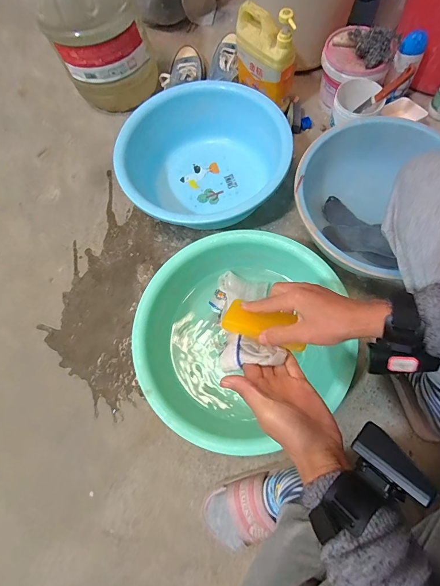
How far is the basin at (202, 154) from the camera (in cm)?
72.4
